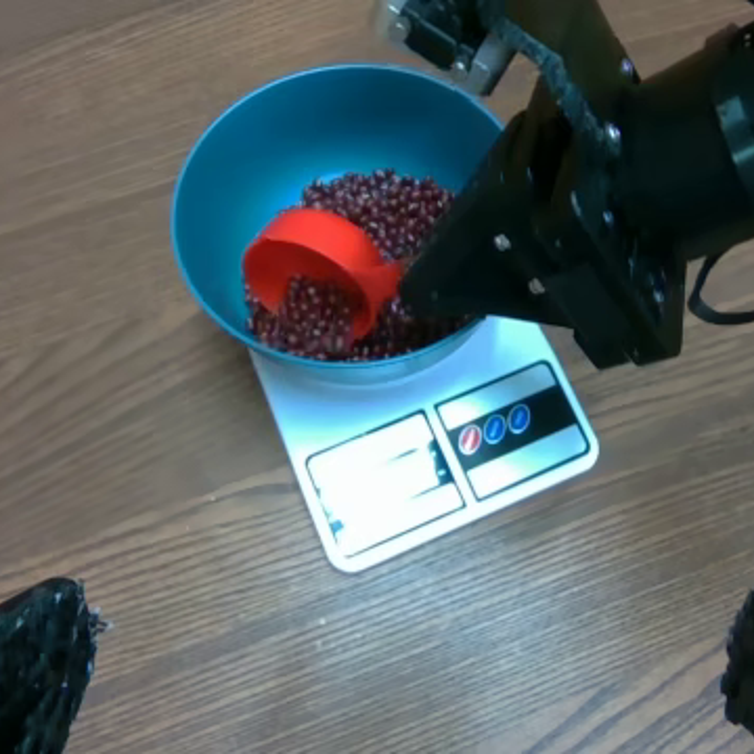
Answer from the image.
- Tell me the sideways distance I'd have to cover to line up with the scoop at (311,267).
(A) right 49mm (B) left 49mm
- B
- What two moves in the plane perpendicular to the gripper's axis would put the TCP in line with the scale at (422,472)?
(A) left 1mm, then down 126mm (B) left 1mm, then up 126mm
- A
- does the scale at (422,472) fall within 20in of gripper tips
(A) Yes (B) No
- A
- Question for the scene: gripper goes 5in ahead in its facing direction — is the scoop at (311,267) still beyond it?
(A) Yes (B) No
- A
